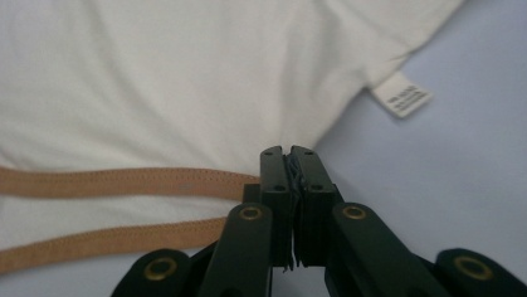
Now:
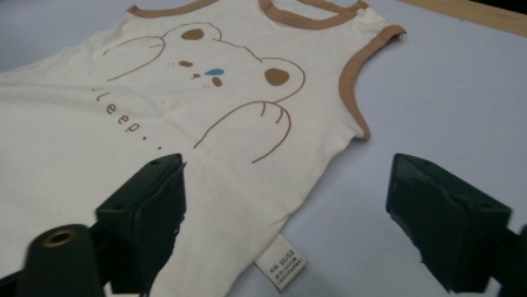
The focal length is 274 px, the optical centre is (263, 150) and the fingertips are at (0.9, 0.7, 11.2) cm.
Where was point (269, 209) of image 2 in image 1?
[388, 44]
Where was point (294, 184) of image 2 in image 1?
[419, 18]
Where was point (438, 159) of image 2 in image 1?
out of view
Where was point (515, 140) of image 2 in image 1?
out of view
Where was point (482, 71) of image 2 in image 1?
out of view
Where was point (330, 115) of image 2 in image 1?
out of view
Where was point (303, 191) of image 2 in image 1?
[430, 27]
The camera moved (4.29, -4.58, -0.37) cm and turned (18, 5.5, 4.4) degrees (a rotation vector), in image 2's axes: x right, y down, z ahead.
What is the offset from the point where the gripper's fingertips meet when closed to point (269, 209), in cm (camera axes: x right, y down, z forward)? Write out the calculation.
Match in image 1: (388, 44)
Lens distortion: small
Without the rotation = (388, 44) rotated by (-18, -5.5, -4.4) degrees = (346, 130)
Disparity in y = 130 - 209 = -79 px
Pixels from centre = 130 - 150 = -20 px
Depth = (focal length * move down - pixels from centre * move ahead) / disparity = (274 * (-4.58) - (-20) * (-0.37)) / (-79) = (-1254.92 - 7.4) / (-79) = -1262.32 / (-79) = 16.0 cm
Right of the camera = (x - centre x) * depth / focal length = (269 - 263) * 16.0 / 274 = 0.4 cm
Down from the camera = (y - centre y) * depth / focal length = (209 - 150) * 16.0 / 274 = 3.4 cm
From the fingertips = (right, down, depth) - fingertips = (0.4, 3.4, 16.0) - (0.9, 0.7, 11.2) = (-0.5, 2.7, 4.8) cm
Between the fingers? no
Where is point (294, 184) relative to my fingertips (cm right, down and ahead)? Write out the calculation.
Match in image 1: (419, 18)
Lens distortion: small
Without the rotation = (419, 18) rotated by (-18, -5.5, -4.4) degrees = (367, 107)
Disparity in y = 107 - 184 = -77 px
Pixels from centre = 107 - 150 = -43 px
Depth = (focal length * move down - pixels from centre * move ahead) / disparity = (274 * (-4.58) - (-43) * (-0.37)) / (-77) = (-1254.92 - 15.91) / (-77) = -1270.83 / (-77) = 16.5 cm
Right of the camera = (x - centre x) * depth / focal length = (294 - 263) * 16.5 / 274 = 1.9 cm
Down from the camera = (y - centre y) * depth / focal length = (184 - 150) * 16.5 / 274 = 2.0 cm
From the fingertips = (right, down, depth) - fingertips = (1.9, 2.0, 16.5) - (0.9, 0.7, 11.2) = (1.0, 1.3, 5.3) cm
Between the fingers? no
